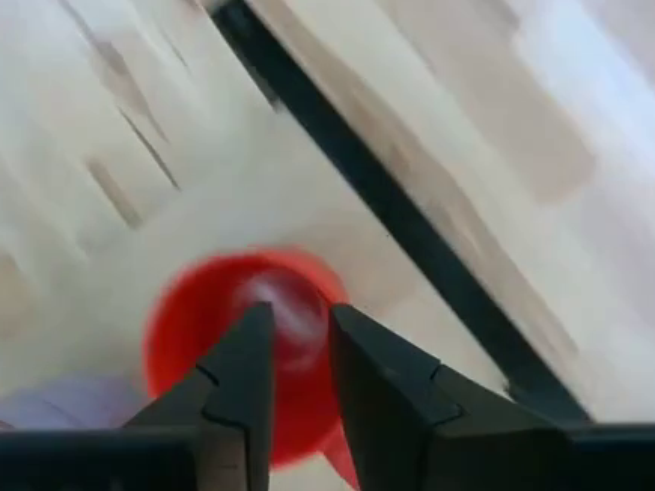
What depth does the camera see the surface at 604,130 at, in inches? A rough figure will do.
12 in
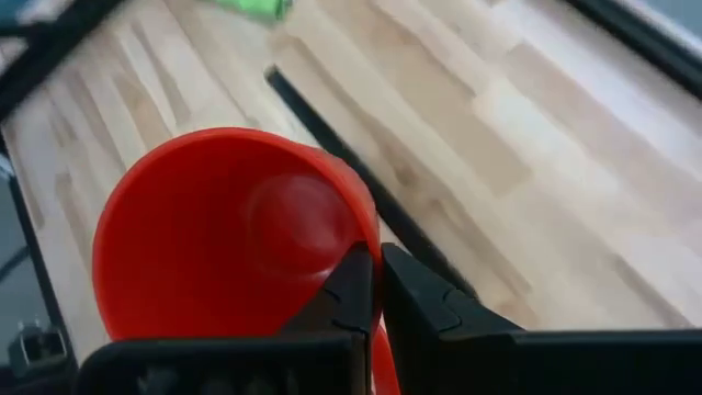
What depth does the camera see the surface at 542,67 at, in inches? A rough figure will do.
14 in
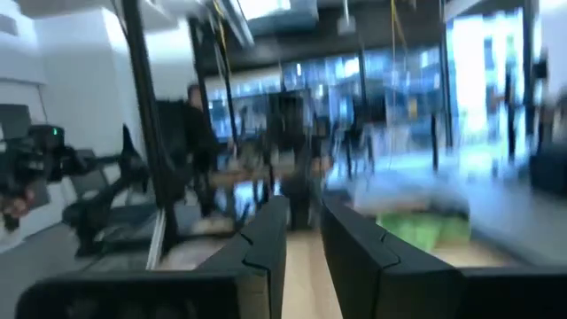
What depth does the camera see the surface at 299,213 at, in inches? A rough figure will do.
31 in
